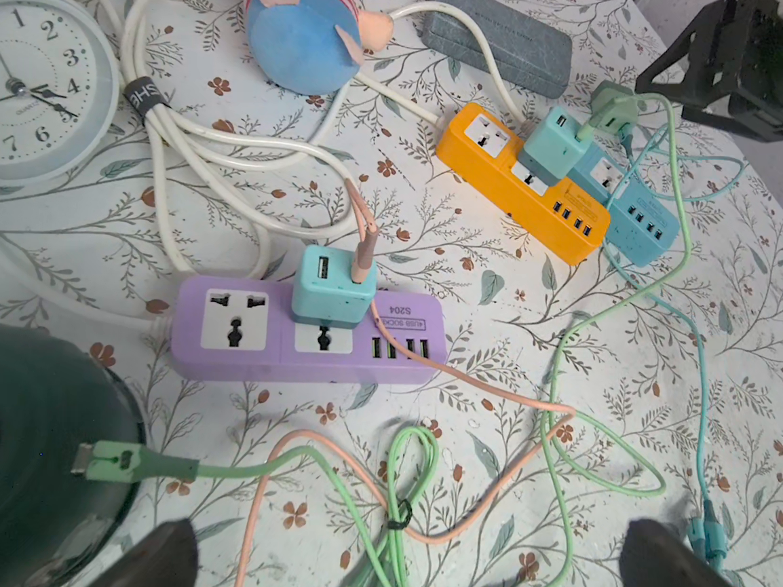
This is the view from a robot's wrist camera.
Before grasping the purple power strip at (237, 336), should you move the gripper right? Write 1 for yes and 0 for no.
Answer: 0
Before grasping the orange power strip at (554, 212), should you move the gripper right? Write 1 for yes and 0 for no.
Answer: 1
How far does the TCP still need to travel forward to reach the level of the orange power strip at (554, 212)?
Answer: ~0.295 m.
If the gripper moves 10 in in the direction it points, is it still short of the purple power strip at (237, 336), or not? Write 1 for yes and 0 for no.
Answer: 0
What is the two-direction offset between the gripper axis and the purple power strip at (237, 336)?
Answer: 0.099 m left, then 0.047 m down.
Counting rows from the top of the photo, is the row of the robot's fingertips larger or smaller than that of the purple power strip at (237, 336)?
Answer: Larger.
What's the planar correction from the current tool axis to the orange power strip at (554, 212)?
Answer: 0.109 m right, then 0.029 m down.
